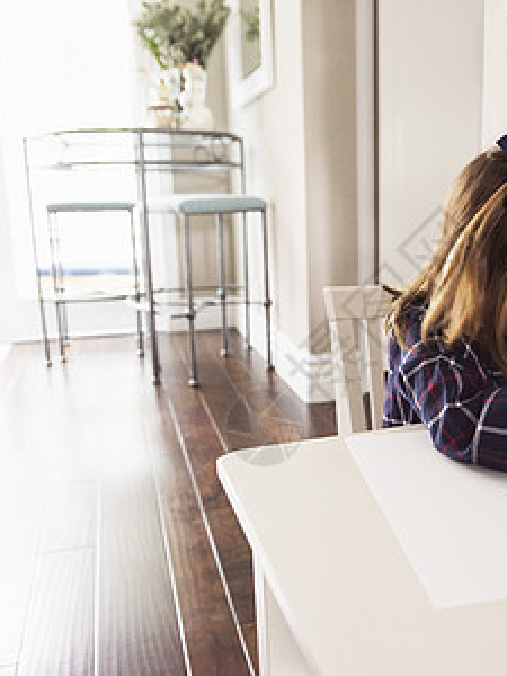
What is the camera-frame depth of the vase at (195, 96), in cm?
312.5
